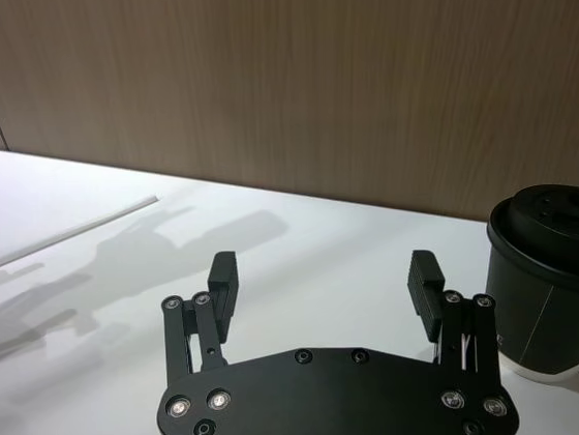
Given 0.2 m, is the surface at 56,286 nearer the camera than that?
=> No.
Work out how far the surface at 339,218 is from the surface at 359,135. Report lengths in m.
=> 0.088 m.
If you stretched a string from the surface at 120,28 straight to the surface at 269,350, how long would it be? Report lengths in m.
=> 0.374 m.
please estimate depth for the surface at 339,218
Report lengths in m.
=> 0.430 m.
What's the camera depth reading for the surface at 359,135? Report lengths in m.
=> 0.406 m.
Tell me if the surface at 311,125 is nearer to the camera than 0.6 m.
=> Yes.
